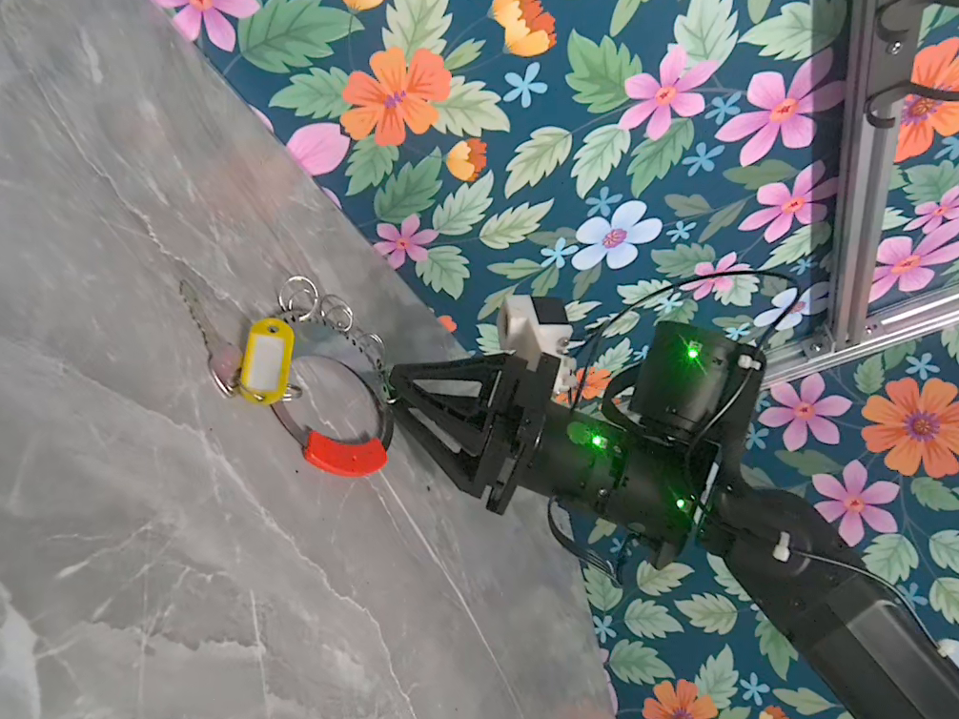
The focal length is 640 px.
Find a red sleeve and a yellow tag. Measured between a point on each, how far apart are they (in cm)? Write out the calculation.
Red sleeve: pixel (344, 455), depth ~ 36.6 cm
Yellow tag: pixel (266, 359), depth ~ 31.1 cm
Gap in the image plane ~ 5.7 cm
Depth gap = 36.6 - 31.1 = 5.5 cm
Total distance = sqrt(gap in the image plane**2 + depth gap**2) = sqrt(5.7**2 + 5.5**2) = 7.9 cm
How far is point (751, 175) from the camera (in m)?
0.586
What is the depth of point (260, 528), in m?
0.288
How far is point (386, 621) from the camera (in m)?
0.359
